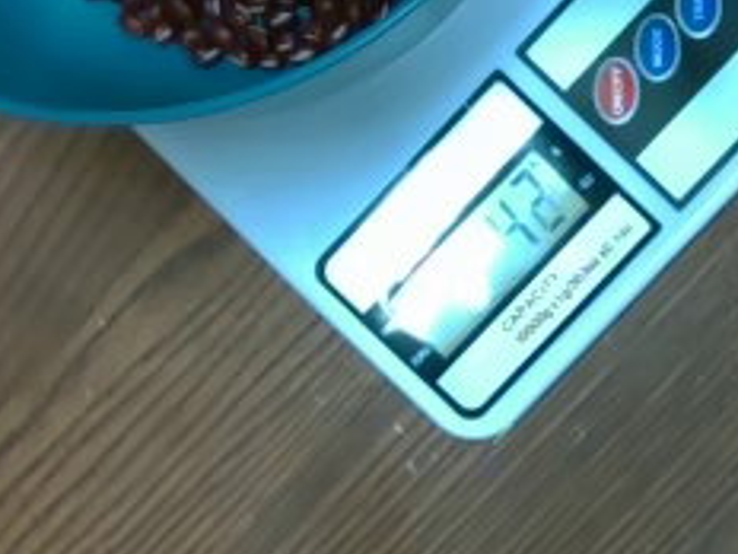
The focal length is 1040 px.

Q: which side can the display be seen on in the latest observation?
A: right
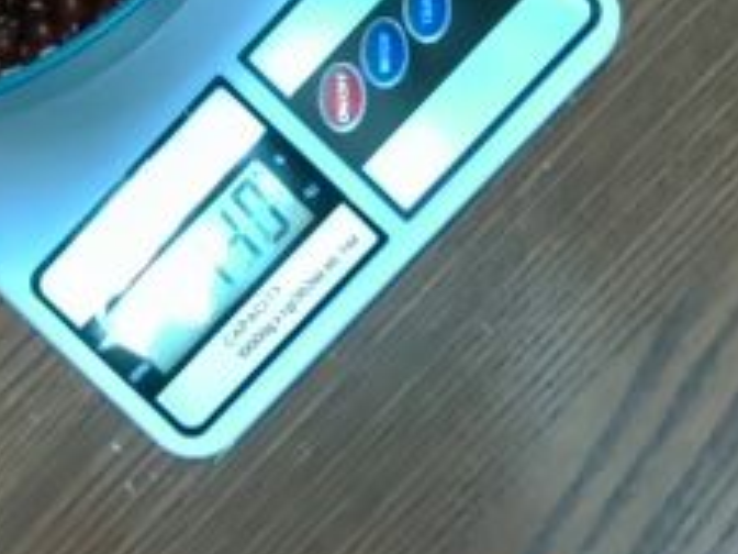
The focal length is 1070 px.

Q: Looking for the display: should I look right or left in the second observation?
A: left
